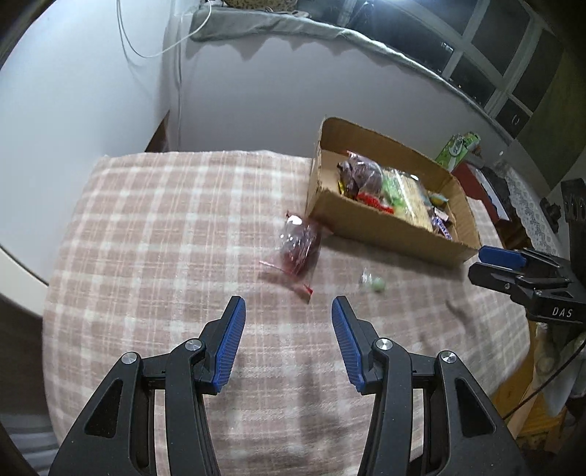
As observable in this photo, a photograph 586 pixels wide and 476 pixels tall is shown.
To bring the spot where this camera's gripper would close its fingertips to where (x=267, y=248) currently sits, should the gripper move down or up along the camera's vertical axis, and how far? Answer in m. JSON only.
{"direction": "up", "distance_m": 0.030}

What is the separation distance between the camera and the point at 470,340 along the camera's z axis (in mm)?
218

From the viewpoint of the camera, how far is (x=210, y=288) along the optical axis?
19.3cm

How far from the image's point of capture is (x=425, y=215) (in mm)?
257

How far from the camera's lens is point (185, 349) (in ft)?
0.234

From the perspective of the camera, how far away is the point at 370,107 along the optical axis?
628mm

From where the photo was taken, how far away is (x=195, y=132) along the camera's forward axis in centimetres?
64.8

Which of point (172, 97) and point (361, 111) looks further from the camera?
point (361, 111)

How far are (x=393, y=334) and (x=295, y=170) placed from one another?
24.0 cm

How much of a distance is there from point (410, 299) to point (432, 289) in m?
0.049

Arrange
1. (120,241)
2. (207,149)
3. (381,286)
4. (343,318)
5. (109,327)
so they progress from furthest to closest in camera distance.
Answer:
1. (207,149)
2. (381,286)
3. (120,241)
4. (109,327)
5. (343,318)

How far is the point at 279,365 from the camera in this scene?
0.559 feet

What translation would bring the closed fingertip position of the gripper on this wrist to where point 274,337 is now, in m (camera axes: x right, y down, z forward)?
(-0.012, 0.047, 0.053)

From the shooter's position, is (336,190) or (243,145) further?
(243,145)

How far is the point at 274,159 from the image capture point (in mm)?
297

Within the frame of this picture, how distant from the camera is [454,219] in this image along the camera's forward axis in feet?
0.977

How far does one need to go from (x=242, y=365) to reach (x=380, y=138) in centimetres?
34.5

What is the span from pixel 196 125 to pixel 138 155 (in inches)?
18.57

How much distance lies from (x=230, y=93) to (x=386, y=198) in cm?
57.8

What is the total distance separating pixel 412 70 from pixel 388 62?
0.325 ft

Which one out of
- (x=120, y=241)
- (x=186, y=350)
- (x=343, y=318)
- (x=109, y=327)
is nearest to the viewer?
(x=186, y=350)

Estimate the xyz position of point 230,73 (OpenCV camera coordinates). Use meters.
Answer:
(-0.168, -0.485, 0.494)

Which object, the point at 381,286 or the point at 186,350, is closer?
the point at 186,350

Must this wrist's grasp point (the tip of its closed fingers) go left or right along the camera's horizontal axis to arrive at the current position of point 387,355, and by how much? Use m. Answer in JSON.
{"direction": "right", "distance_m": 0.035}

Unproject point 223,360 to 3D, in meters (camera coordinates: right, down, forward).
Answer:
(-0.024, 0.044, 0.074)

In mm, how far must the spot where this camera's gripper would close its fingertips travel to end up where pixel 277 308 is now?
74

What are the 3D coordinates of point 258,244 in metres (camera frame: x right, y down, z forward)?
(-0.031, 0.001, 0.228)
